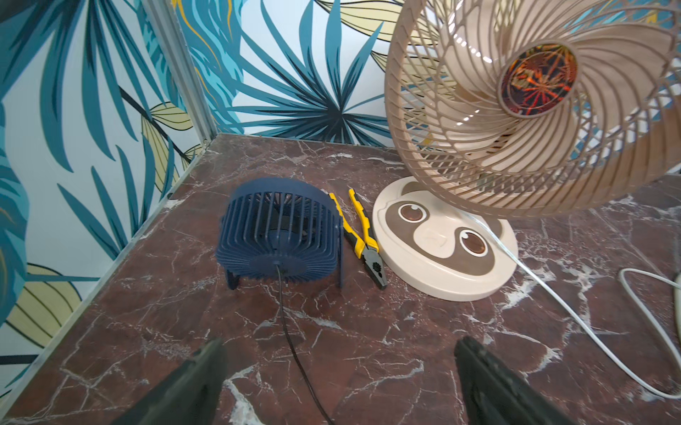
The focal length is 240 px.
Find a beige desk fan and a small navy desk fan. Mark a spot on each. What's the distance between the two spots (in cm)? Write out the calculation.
Beige desk fan: pixel (533, 92), depth ≈ 17.8 cm
Small navy desk fan: pixel (282, 225), depth ≈ 22.8 cm
Offset in the image plane ≈ 22.2 cm
Depth offset = 22.8 − 17.8 = 5.0 cm
Distance = √(offset in the image plane² + depth offset²) = √(22.2² + 5.0²) = 22.8 cm
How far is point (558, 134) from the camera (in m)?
0.193
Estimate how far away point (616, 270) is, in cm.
35.6
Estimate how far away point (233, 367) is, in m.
0.258
